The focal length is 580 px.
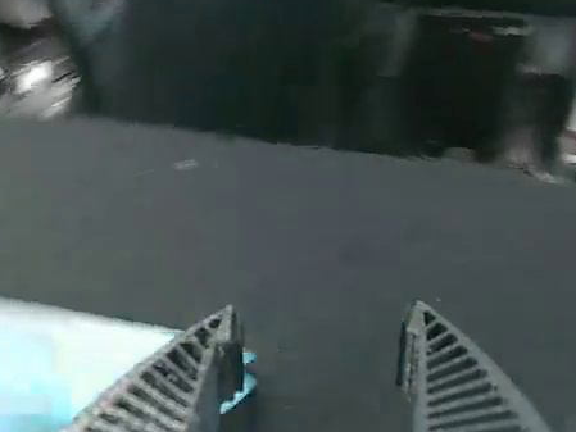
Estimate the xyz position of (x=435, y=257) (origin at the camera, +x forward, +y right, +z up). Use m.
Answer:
(0.361, 0.093, -0.026)

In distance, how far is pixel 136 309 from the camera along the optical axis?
343mm

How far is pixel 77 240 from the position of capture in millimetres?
392

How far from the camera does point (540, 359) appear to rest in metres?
0.30

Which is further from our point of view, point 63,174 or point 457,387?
point 63,174

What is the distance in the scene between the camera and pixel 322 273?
1.165ft

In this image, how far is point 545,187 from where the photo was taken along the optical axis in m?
0.40

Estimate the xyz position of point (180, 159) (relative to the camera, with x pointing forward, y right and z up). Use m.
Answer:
(0.453, -0.084, 0.044)

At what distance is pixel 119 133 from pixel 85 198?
8.2 centimetres

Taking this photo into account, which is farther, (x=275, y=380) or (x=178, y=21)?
(x=178, y=21)

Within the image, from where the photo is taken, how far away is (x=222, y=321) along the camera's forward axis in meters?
0.12

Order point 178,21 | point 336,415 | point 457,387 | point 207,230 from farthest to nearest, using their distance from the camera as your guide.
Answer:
point 178,21, point 207,230, point 336,415, point 457,387

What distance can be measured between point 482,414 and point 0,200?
41.5 cm

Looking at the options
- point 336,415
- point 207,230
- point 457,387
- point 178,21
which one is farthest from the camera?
point 178,21

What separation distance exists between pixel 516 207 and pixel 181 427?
1.142 ft

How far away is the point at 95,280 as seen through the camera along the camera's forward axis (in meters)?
0.36

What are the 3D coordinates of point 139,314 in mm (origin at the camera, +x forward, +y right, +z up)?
(340, -87, -58)

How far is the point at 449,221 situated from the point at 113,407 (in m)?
0.32

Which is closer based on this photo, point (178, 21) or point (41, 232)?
point (41, 232)

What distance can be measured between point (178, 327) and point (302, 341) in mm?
71

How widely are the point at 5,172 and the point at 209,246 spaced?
18.9 centimetres

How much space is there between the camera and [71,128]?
1.621ft

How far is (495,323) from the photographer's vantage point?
1.050ft
